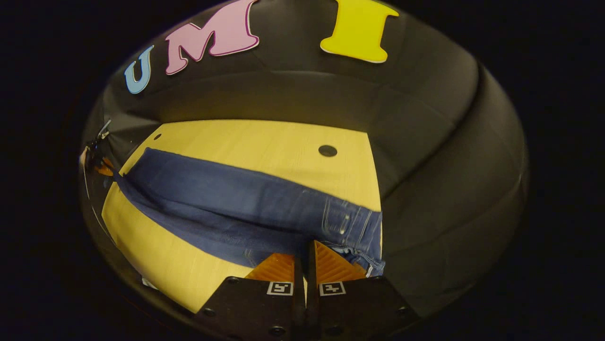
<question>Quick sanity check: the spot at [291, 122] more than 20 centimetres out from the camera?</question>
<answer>Yes.</answer>
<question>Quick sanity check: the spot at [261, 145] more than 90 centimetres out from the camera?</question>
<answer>No.</answer>
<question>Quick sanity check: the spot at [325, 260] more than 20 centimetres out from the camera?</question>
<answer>No.</answer>
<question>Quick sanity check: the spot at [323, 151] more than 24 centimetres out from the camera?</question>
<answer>Yes.</answer>
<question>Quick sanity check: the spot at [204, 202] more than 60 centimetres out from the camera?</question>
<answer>No.</answer>
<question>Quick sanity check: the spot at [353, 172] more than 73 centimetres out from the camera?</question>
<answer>No.</answer>
